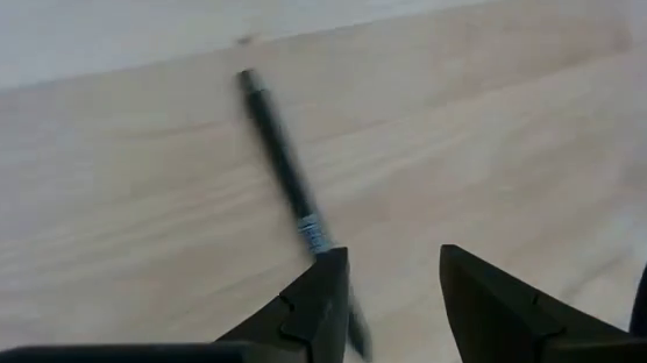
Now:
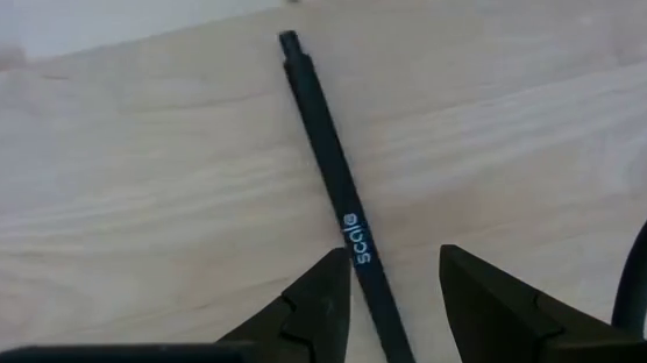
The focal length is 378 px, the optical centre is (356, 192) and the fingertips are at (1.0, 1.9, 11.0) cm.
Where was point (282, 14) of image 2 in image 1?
[235, 53]
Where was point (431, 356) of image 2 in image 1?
[373, 315]
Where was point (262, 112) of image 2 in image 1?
[222, 138]
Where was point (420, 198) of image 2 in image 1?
[355, 197]
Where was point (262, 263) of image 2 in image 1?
[224, 273]
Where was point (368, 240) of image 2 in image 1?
[325, 234]
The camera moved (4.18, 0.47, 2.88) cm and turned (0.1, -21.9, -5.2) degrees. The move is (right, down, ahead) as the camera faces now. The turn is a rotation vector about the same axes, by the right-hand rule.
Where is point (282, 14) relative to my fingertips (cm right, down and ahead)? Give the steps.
In image 1: (235, 53)
Lens distortion: small
Without the rotation = (235, 53) rotated by (-0.1, 21.9, 5.2) degrees = (396, 56)
Shift in x = 396 - 282 = 114 px
Pixels from centre = 396 - 356 = 40 px
Depth = (focal length * move right - pixels from centre * move ahead) / shift = (378 * 4.18 - 40 * 2.88) / 114 = (1580.04 - 115.2) / 114 = 1464.84 / 114 = 12.8 cm
Right of the camera = (x - centre x) * depth / focal length = (282 - 356) * 12.8 / 378 = -2.5 cm
Down from the camera = (y - centre y) * depth / focal length = (14 - 192) * 12.8 / 378 = -6.0 cm
From the fingertips = (right, down, depth) - fingertips = (-2.5, -6.0, 12.8) - (1.0, 1.9, 11.0) = (-3.5, -7.9, 1.8) cm
Between the fingers? no
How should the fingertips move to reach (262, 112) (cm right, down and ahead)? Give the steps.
In image 1: (222, 138)
Lens distortion: small
Without the rotation = (222, 138) rotated by (-0.1, 21.9, 5.2) degrees = (377, 137)
Shift in x = 377 - 262 = 115 px
Pixels from centre = 377 - 356 = 21 px
Depth = (focal length * move right - pixels from centre * move ahead) / shift = (378 * 4.18 - 21 * 2.88) / 115 = (1580.04 - 60.48) / 115 = 1519.56 / 115 = 13.2 cm
Right of the camera = (x - centre x) * depth / focal length = (262 - 356) * 13.2 / 378 = -3.3 cm
Down from the camera = (y - centre y) * depth / focal length = (112 - 192) * 13.2 / 378 = -2.8 cm
From the fingertips = (right, down, depth) - fingertips = (-3.3, -2.8, 13.2) - (1.0, 1.9, 11.0) = (-4.3, -4.7, 2.2) cm
Between the fingers? no
